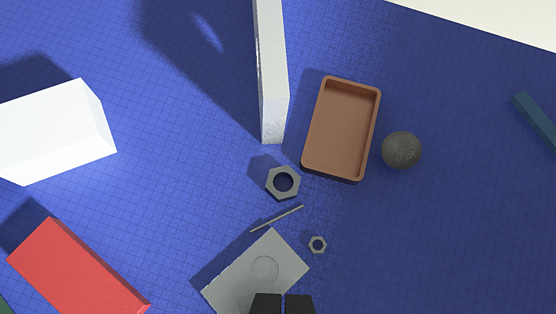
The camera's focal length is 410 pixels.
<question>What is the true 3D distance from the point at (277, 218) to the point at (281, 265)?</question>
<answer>about 1.8 inches</answer>
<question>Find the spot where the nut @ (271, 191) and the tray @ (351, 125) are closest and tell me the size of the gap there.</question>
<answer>about 0.4 inches</answer>
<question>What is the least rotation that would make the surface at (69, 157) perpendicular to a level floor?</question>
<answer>about 0 deg</answer>
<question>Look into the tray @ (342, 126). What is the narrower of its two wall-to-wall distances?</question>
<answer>about 2.2 inches</answer>
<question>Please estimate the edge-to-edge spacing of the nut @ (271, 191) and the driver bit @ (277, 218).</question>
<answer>about 0.3 inches</answer>
